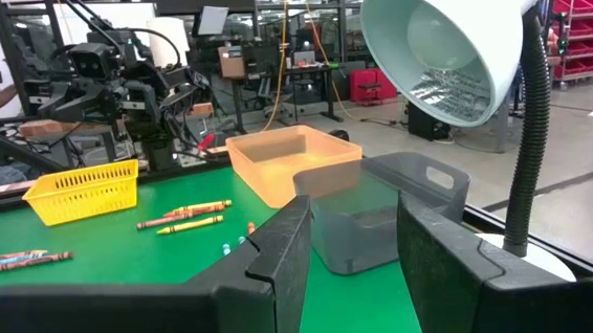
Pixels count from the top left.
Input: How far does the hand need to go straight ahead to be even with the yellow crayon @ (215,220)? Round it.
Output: 0.34 m.
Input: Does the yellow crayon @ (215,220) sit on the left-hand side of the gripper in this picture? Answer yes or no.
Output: Yes.
